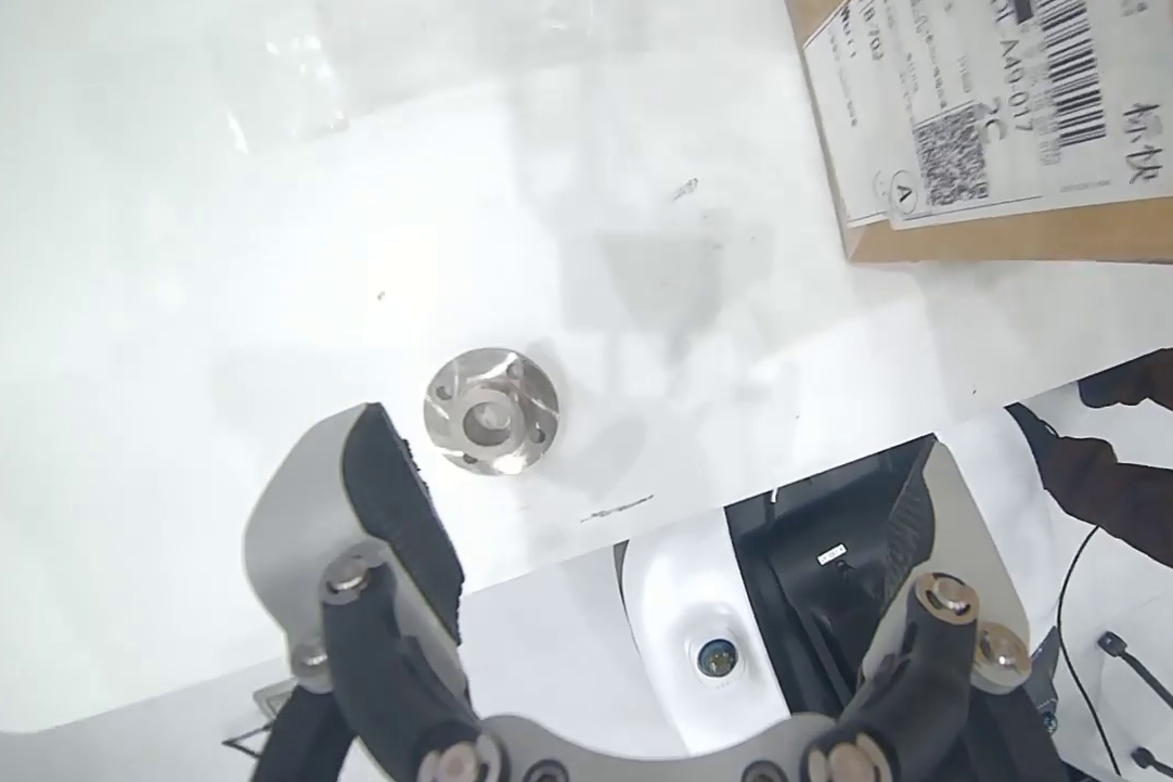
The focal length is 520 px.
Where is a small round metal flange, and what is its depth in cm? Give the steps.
Location: (492, 412)
Edge pixels: (423, 415), (559, 408)
Span in the image = sqrt((559 - 423)^2 + (415 - 408)^2) = 136 px
True span: about 5.7 cm
Distance from the camera = focal length * true span / span in the image = 520 * 5.7 / 136 = 21.8 cm
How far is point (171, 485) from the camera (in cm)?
21.0
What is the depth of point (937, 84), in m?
0.151
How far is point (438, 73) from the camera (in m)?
0.189
